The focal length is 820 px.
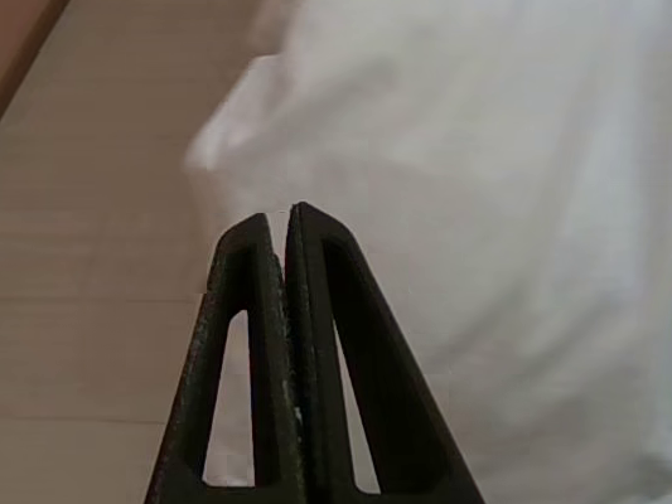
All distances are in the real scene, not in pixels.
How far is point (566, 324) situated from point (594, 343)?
0.074 feet

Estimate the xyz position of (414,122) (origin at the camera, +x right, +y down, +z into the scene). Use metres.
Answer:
(0.043, -0.075, 0.491)

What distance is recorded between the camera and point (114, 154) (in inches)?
51.31

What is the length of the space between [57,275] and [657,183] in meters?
0.813

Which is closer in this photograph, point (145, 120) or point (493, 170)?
point (493, 170)

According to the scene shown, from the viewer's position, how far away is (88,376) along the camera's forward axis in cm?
94.5

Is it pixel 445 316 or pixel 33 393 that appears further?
pixel 33 393

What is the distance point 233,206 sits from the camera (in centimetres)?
51.9

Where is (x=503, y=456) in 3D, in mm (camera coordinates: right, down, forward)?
(110, 138, 571)

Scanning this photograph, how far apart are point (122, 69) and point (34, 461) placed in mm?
888

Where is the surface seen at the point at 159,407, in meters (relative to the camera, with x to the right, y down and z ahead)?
(-0.205, 0.179, 0.925)

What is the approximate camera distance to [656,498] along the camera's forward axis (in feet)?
2.032

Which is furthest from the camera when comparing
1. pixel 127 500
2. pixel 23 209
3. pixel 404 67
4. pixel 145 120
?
pixel 145 120

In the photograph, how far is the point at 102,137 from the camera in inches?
52.91

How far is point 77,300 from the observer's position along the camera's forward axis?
1.044m

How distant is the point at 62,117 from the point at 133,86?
0.151 meters

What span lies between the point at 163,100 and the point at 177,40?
228 mm

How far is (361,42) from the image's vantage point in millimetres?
485

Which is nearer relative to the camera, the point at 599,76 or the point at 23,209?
the point at 599,76

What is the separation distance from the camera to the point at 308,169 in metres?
0.502

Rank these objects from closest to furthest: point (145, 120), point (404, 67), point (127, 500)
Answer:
point (404, 67)
point (127, 500)
point (145, 120)

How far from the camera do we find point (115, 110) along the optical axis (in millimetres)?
1415

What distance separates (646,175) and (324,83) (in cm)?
19.0
